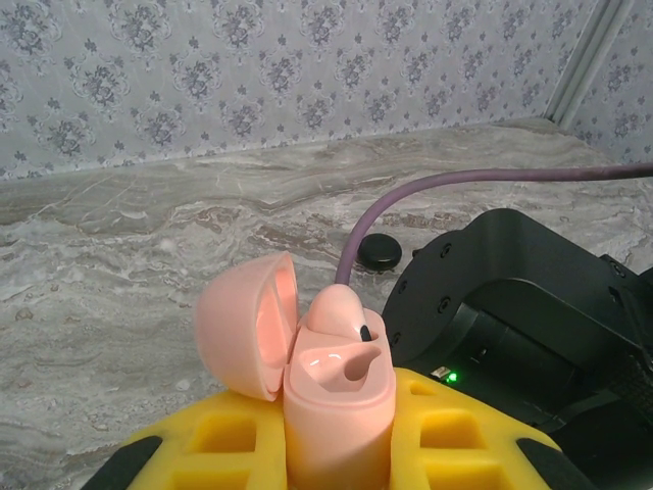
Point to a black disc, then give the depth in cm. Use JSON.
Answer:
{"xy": [382, 253], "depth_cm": 43.7}

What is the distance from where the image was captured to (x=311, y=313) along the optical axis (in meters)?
0.089

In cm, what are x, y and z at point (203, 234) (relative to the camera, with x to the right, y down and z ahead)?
(-14.6, -1.3, 45.8)

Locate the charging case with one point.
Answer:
(332, 393)

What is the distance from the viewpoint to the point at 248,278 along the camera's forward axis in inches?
3.02

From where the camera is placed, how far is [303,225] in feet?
1.600

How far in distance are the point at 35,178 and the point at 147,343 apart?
31.6cm

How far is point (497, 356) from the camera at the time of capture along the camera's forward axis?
0.126 metres

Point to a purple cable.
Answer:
[460, 178]

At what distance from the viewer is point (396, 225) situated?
505 mm

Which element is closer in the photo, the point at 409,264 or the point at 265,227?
the point at 409,264

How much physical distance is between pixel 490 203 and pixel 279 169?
0.302 metres

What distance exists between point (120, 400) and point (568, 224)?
562mm

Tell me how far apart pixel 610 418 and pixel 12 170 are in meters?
0.654

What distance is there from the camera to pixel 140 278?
40.2 centimetres

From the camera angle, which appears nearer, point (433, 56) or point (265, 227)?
point (265, 227)

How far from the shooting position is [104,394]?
0.313 m

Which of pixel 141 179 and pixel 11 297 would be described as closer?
pixel 11 297

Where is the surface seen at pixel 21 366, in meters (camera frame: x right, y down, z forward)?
(-0.252, 0.099, 0.322)

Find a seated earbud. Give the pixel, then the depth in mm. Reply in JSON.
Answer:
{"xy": [345, 312], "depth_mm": 88}

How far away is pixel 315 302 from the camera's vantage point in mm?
91
